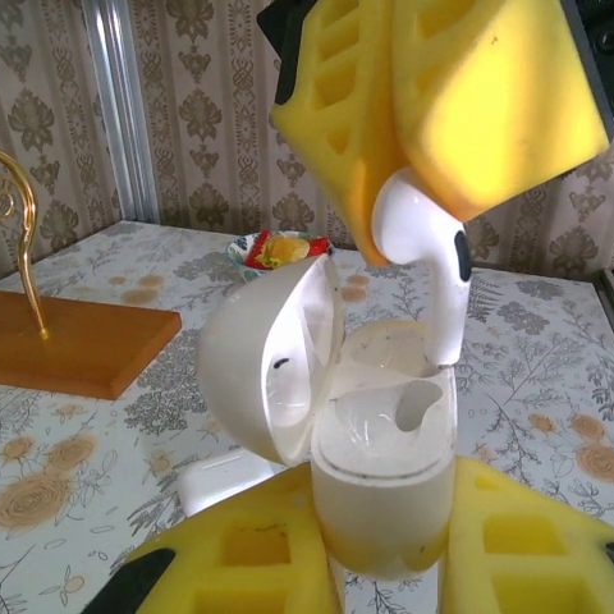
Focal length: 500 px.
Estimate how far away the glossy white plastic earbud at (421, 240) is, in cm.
7.8
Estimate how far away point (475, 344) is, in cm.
51.9
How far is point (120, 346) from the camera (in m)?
0.448
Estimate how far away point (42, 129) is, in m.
0.627
